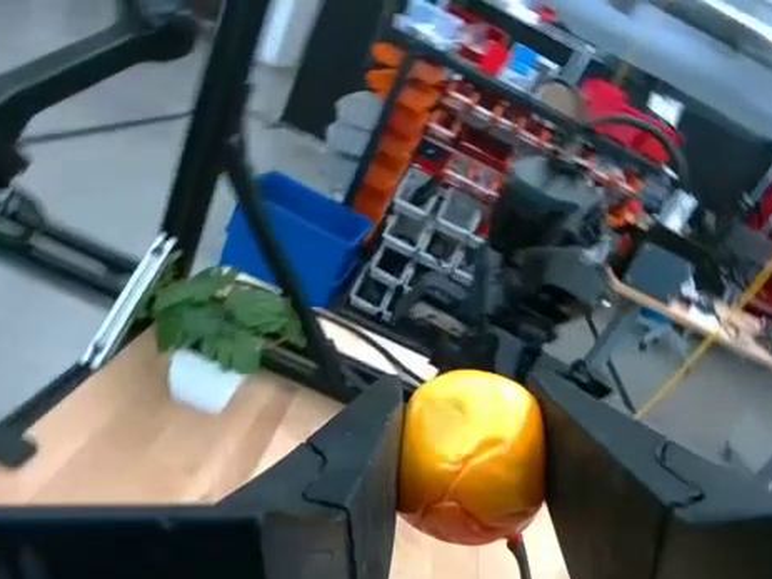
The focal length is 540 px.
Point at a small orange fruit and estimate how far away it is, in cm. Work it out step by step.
Position in the image: (474, 454)
Edge pixels: (469, 545), (476, 370)
Apparent size = √((476 − 469)² + (545 − 370)²) = 175 px
Real size ≈ 2.9 cm
Depth = focal length × real size ÷ apparent size = 540 × 2.9 ÷ 175 = 8.9 cm
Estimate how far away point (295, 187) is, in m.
2.454
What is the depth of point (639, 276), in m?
2.189
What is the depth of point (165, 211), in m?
0.575
